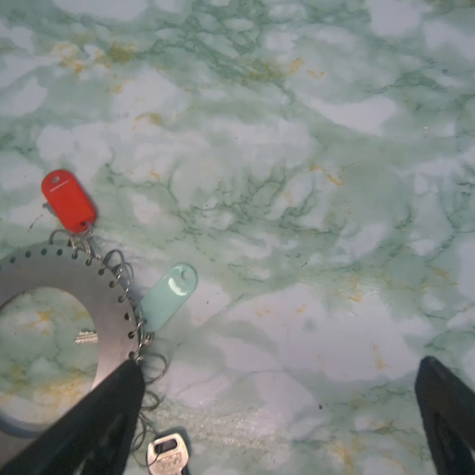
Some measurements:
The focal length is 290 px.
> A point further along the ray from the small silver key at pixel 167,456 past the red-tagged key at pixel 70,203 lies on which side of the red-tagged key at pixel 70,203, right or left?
Left
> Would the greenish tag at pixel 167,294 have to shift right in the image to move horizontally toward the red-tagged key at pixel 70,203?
No
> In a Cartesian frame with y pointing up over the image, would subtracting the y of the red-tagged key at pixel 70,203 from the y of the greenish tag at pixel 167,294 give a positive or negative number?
Negative
